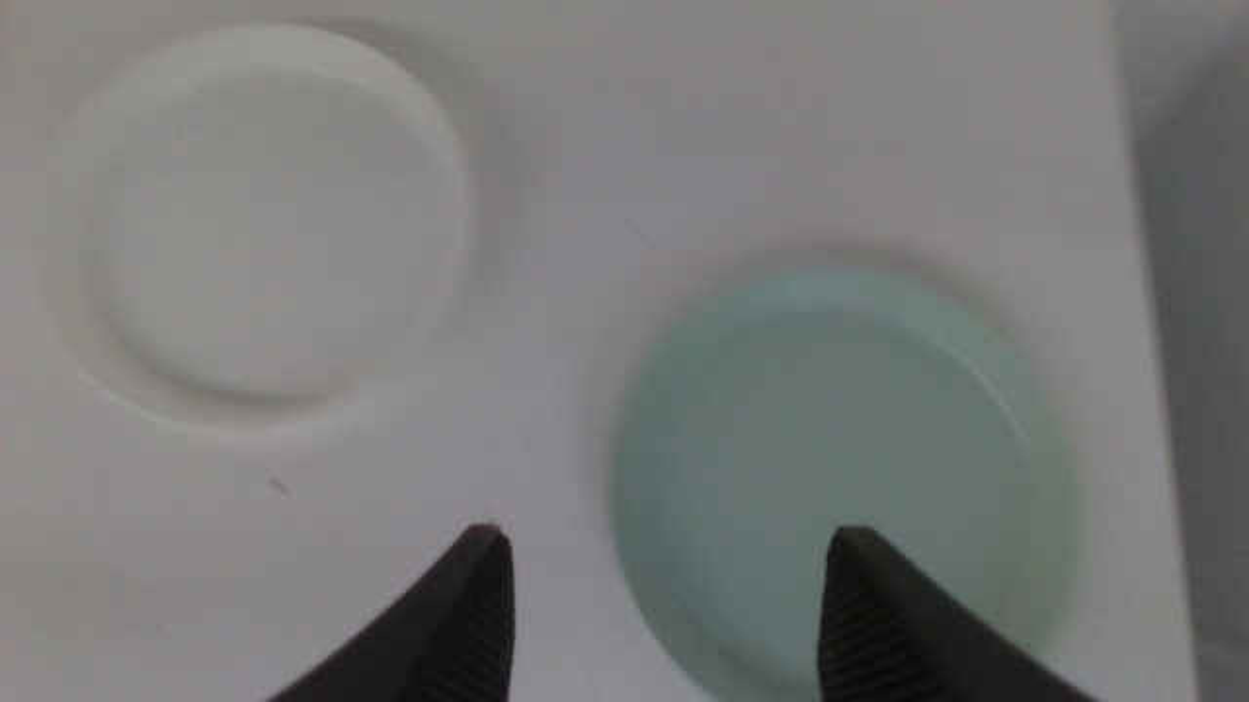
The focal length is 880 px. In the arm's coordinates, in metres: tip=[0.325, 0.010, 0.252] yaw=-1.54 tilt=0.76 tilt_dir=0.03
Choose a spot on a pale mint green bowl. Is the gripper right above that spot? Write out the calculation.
Pale mint green bowl: at (834, 406)
Where the gripper would land: (640, 691)
Gap right in the picture ~ 0.083 m
Gap up in the picture ~ 0.113 m
Picture right, in the arm's axes = (cos(yaw), sin(yaw)) = (cos(-1.54), sin(-1.54)) = (0.031, -1.000)
Picture up, in the arm's axes = (-sin(yaw), cos(yaw)) = (1.000, 0.031)
Move = gap right * picture right + gap up * picture up = 0.083 * (0.031, -1.000) + 0.113 * (1.000, 0.031) = (0.116, -0.079) m
Goal = tip + move = (0.325, 0.010) + (0.116, -0.079) = (0.441, -0.069) m
Distance to move = sqrt(0.116**2 + (-0.079)**2) = 0.140 m
Lined up (within 0.02 m)? 0.140 >= 0.02, so no
